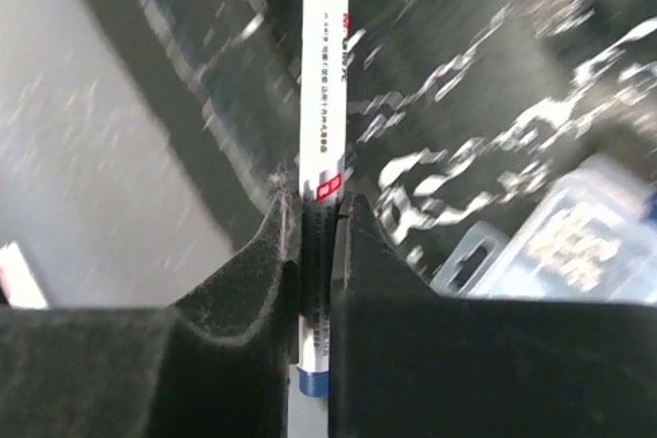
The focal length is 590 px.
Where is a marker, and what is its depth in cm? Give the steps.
Position in the image: (318, 61)
Endpoints: (300, 101), (346, 101)
Size in the image = 346 − 300 = 46 px
Physical size ≈ 1.0 cm
Distance = focal length × physical size / size in the image = 590 × 1.0 / 46 = 12.8 cm
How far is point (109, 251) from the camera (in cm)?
47.3
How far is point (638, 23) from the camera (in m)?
0.219
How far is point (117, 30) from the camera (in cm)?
38.2
